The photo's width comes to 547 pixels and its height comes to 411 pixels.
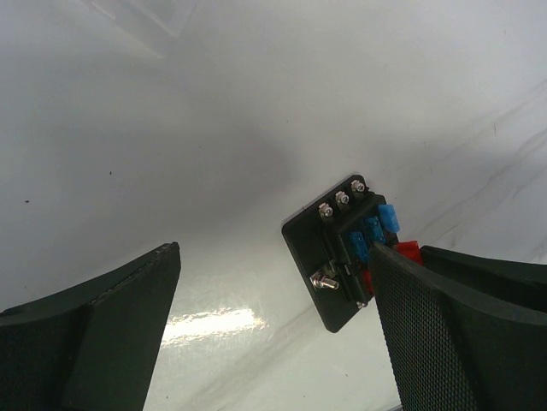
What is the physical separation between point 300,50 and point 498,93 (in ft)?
0.773

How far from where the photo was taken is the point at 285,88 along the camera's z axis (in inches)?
7.59

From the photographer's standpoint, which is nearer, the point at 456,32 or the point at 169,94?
the point at 169,94

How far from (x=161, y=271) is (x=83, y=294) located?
0.122 ft

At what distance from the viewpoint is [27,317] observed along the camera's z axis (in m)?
0.068

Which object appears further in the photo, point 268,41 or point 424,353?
point 268,41

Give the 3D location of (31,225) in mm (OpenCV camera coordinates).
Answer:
(-99, 8, 135)

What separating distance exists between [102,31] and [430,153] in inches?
9.41

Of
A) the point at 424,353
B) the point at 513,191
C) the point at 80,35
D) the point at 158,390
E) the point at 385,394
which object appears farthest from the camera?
the point at 513,191

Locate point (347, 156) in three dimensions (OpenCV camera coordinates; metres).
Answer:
(0.049, -0.034, 0.222)

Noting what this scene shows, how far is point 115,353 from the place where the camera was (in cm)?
9.3

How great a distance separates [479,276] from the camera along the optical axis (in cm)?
18.2

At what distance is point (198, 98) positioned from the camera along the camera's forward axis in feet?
0.547

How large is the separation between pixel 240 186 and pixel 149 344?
0.093 m

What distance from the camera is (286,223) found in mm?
199

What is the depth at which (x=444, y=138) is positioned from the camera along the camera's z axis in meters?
0.278

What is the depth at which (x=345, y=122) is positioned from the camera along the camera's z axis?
21.9 cm

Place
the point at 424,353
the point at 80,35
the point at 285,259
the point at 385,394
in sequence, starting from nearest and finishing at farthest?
the point at 424,353
the point at 80,35
the point at 285,259
the point at 385,394

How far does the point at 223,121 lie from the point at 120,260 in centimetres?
8.5

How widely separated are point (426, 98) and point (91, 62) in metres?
0.233

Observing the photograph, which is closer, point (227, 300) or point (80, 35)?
point (80, 35)

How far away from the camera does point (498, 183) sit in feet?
1.091

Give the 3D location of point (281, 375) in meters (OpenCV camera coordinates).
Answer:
(0.005, 0.106, 0.209)
